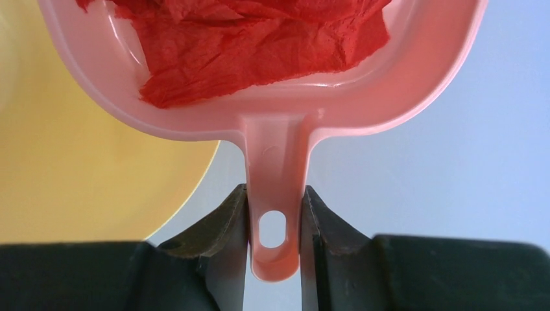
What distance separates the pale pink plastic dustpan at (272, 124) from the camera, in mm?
Roughly 105 millimetres from the viewpoint.
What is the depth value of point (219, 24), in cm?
That's 10.2 centimetres.
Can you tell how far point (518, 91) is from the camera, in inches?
Roughly 7.5 inches from the viewpoint.
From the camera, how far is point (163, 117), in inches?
Somewhere near 4.0 inches.
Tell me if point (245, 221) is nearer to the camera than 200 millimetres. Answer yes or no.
Yes.
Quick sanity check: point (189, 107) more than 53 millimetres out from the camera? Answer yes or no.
Yes.
